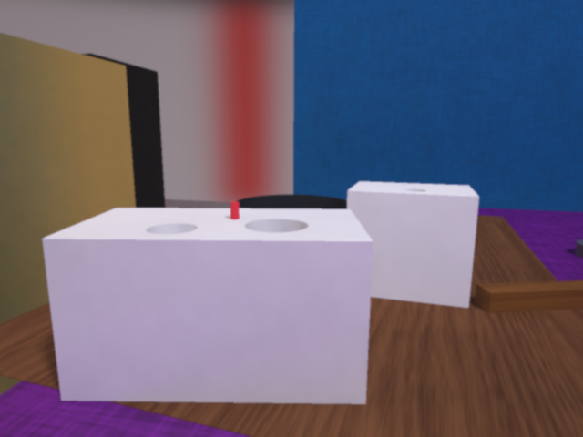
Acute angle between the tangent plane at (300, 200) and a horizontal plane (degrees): 90°
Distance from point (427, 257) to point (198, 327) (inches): 7.0 inches
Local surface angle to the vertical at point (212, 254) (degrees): 0°
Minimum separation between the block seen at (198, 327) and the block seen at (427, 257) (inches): 2.3 inches
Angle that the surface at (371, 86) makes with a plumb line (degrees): 0°
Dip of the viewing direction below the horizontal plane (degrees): 11°
